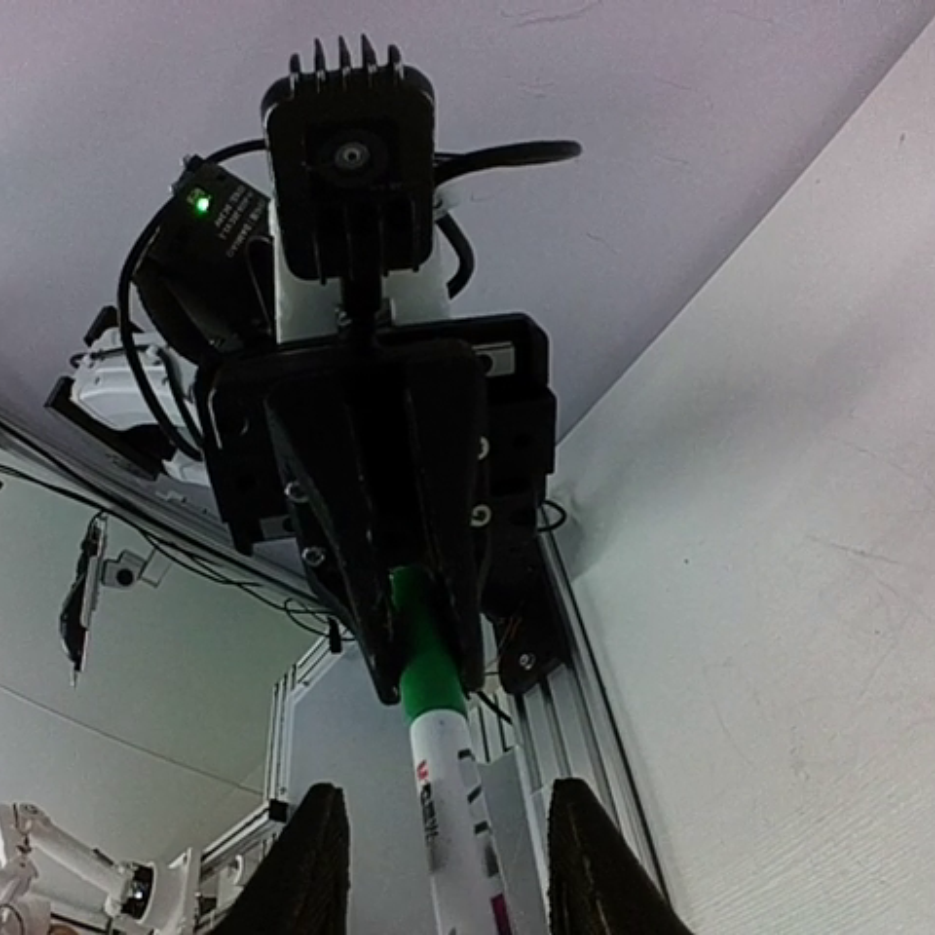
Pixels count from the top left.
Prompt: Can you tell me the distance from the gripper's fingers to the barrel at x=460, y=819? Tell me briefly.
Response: I estimate 12 millimetres.

